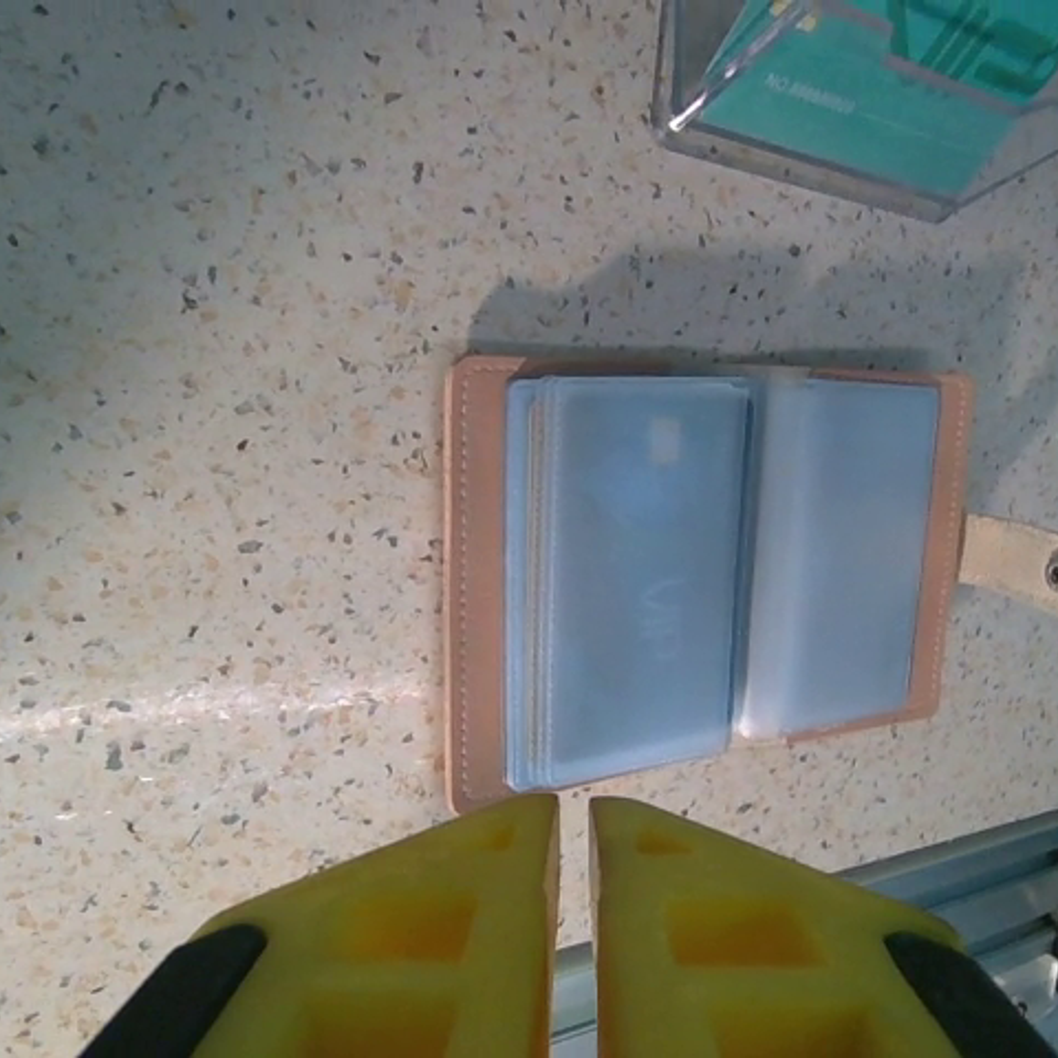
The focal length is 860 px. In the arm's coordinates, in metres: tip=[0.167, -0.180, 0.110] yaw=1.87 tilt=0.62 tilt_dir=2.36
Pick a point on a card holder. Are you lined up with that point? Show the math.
Card holder: pixel (834, 538)
Where the gripper would land if lowered vertically: (317, 612)
Offset right in the picture ≈ 0.137 m
Offset up in the picture ≈ 0.004 m
Picture right, in the arm's axes = (cos(yaw), sin(yaw)) = (cos(1.87), sin(1.87)) = (-0.295, 0.956)
Picture up, in the arm's axes = (-sin(yaw), cos(yaw)) = (-0.956, -0.295)
Move = offset right * picture right + offset up * picture up = 0.137 * (-0.295, 0.956) + 0.004 * (-0.956, -0.295) = (-0.044, 0.130) m
Target = tip + move = (0.167, -0.180) + (-0.044, 0.130) = (0.123, -0.050) m
Length of the move = sqrt((-0.044)^2 + 0.130^2) = 0.137 m
Lined up (within 0.02 m)? 0.137 >= 0.02, so no
